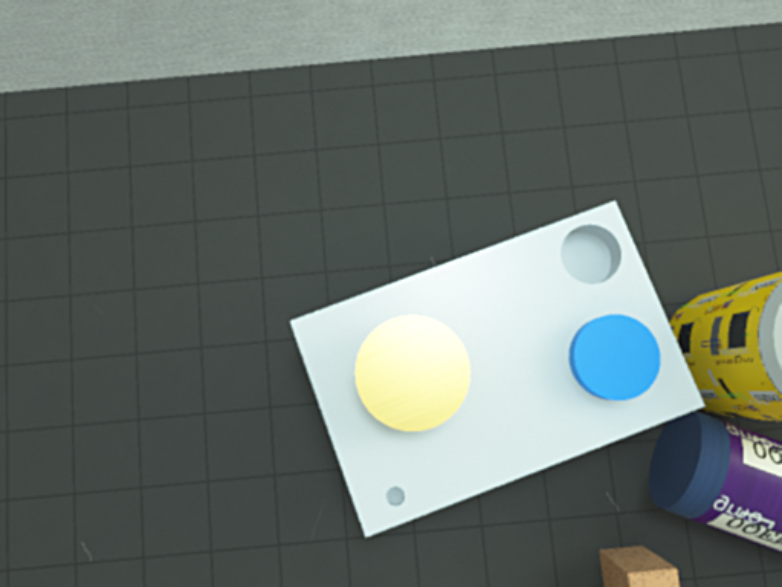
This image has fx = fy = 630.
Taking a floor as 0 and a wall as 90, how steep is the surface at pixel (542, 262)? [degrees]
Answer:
0
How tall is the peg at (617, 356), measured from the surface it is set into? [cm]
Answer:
1
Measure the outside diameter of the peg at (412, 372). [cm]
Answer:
5
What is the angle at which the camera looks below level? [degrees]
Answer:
82
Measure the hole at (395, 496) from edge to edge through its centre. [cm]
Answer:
1
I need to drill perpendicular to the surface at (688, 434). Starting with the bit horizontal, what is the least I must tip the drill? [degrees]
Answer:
0
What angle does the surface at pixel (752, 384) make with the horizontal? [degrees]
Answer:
90
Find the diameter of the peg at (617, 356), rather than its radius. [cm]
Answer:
4
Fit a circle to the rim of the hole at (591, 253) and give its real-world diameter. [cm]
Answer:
3
